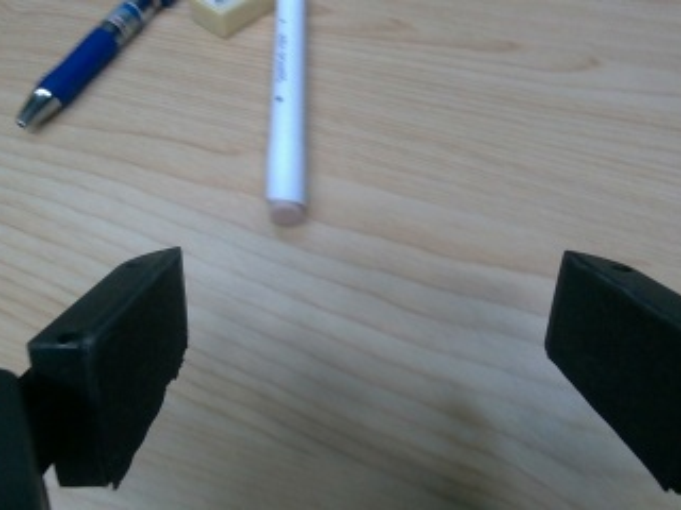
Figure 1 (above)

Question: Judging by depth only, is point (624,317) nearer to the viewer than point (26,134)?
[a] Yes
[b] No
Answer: [a]

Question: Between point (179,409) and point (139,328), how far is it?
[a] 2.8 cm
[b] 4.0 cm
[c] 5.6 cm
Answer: [c]

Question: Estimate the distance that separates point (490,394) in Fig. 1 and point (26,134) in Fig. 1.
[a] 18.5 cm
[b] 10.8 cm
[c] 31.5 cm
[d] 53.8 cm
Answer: [a]

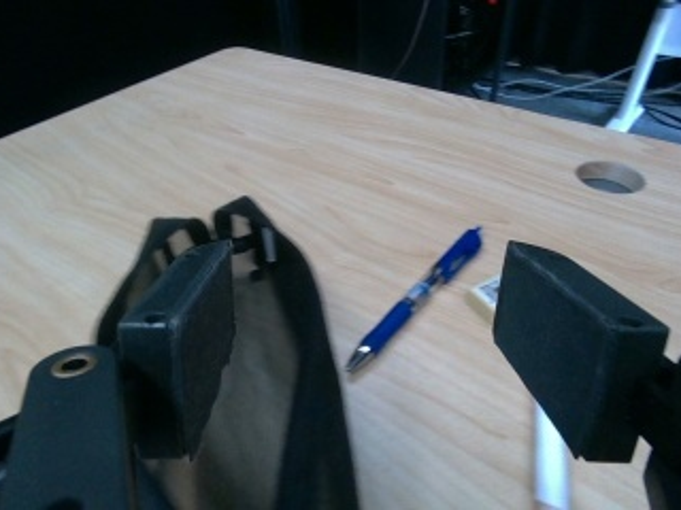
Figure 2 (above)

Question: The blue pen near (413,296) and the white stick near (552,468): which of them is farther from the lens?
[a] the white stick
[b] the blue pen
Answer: [b]

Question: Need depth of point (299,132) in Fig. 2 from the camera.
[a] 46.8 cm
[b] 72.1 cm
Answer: [a]

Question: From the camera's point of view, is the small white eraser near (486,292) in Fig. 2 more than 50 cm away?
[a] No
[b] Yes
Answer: [a]

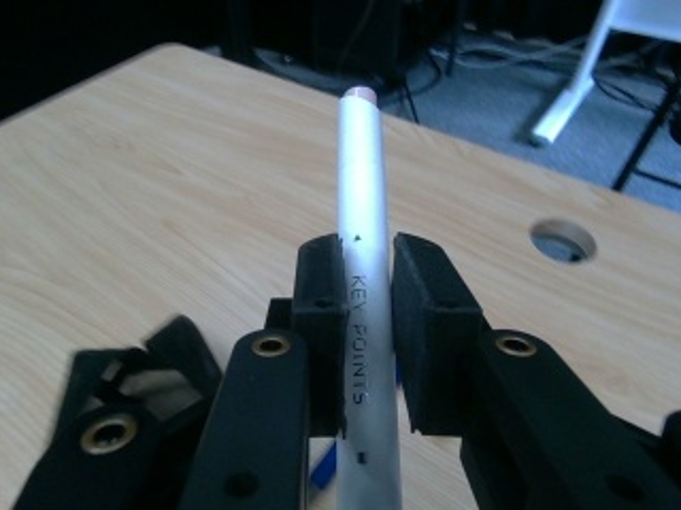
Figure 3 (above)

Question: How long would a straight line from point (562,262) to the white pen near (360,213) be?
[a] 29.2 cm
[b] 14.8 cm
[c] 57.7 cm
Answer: [a]

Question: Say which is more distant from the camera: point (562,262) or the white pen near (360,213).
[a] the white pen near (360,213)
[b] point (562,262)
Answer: [b]

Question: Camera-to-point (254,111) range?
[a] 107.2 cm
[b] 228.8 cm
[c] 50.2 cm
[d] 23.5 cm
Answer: [c]

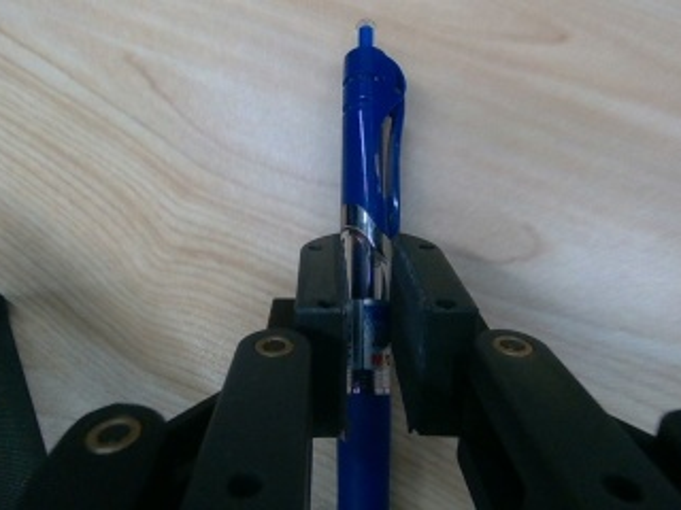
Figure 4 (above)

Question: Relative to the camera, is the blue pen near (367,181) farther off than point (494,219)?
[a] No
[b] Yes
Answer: [a]

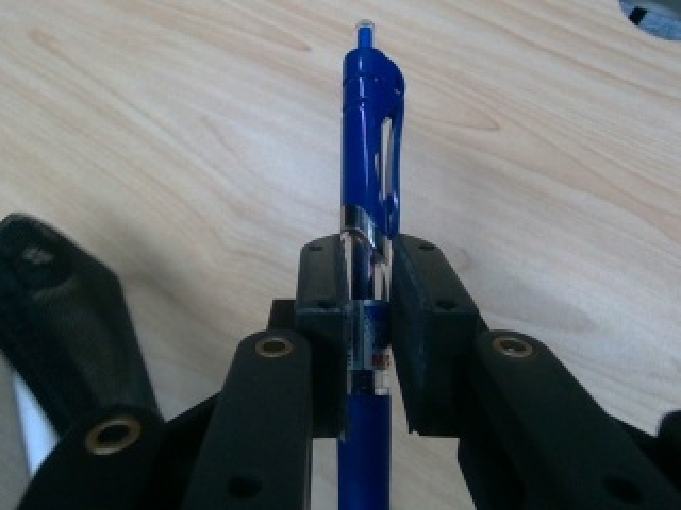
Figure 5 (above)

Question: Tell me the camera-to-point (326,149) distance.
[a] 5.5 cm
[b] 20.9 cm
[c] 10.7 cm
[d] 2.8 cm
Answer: [b]

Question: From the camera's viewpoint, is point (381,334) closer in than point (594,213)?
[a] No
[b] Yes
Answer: [b]

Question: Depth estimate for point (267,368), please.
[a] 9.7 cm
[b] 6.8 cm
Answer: [b]

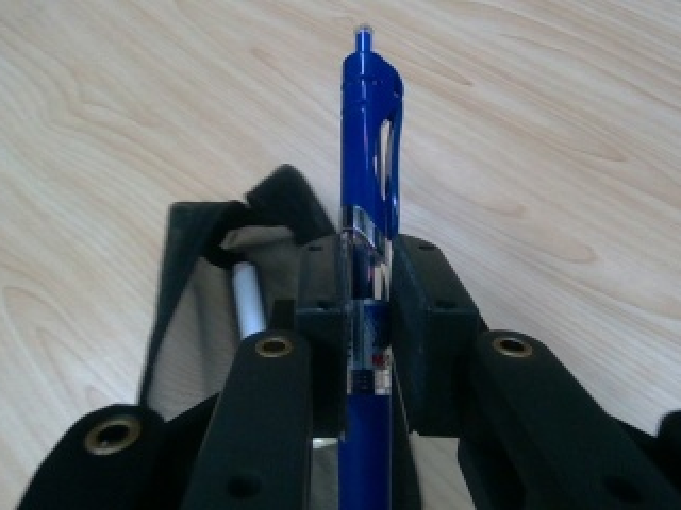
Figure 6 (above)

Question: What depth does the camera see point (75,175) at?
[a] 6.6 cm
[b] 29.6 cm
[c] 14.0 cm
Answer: [b]

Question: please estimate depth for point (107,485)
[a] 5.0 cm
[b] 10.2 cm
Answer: [a]

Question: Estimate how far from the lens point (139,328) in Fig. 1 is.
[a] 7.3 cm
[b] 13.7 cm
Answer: [a]

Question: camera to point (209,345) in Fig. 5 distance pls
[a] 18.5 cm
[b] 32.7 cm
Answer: [a]

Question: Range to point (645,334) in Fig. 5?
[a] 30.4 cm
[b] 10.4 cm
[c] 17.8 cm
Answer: [c]

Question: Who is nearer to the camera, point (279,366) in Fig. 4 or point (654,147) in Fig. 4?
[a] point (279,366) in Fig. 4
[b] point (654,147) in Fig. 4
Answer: [a]

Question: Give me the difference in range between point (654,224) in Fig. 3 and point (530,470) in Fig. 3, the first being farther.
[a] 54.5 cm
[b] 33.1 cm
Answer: [b]

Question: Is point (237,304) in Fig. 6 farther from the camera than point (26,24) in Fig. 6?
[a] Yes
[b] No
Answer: [b]

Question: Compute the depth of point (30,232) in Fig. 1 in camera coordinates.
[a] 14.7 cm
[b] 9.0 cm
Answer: [a]

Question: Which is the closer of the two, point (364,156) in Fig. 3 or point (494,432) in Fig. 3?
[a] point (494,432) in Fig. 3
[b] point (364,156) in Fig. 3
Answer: [a]

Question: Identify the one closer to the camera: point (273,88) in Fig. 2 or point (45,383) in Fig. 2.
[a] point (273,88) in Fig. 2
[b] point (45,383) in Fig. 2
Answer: [b]

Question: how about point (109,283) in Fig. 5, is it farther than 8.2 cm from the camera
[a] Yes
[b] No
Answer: [a]

